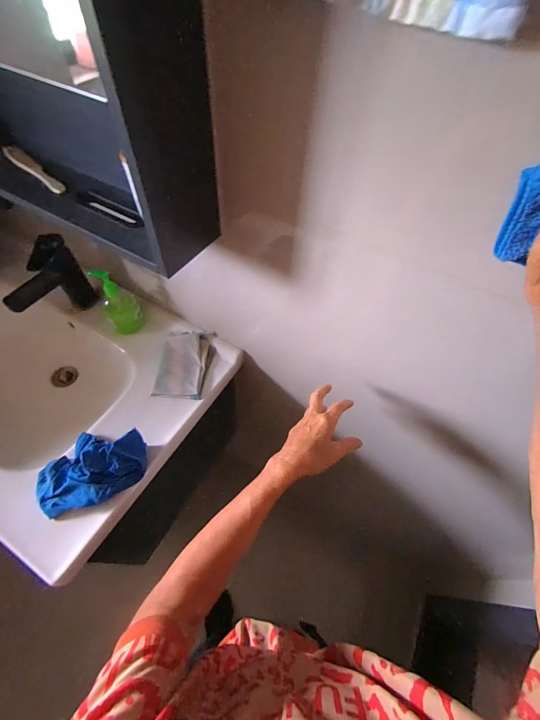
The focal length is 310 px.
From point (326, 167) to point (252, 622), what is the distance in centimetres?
58.7

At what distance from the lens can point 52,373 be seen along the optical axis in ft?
2.557

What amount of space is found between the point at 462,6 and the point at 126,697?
0.515 metres

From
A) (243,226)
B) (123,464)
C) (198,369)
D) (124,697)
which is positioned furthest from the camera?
(198,369)

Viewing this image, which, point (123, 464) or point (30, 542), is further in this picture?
point (30, 542)

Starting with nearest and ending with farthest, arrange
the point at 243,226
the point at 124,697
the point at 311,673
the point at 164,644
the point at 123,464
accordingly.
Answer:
the point at 124,697 < the point at 164,644 < the point at 311,673 < the point at 243,226 < the point at 123,464

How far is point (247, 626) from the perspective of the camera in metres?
0.439

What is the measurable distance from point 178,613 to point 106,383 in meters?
0.669

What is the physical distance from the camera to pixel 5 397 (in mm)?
740

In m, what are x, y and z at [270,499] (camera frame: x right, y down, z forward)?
(0.001, 0.161, 0.361)

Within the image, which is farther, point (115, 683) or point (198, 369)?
point (198, 369)

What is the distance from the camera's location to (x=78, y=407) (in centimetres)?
81.2

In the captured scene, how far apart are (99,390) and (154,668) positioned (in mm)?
707

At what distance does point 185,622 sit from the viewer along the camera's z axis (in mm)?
291

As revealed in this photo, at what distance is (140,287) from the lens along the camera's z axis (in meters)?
0.685

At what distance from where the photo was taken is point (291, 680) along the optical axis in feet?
1.014

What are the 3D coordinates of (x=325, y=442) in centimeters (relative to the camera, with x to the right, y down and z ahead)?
(7.0, 10.4, 39.3)

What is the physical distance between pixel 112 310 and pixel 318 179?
51.9cm

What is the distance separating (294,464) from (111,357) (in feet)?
2.132

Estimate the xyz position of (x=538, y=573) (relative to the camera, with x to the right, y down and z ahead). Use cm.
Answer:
(22.2, 17.6, 25.8)

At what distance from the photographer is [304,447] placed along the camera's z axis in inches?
15.11

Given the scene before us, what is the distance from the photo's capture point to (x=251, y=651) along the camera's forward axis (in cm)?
36.1
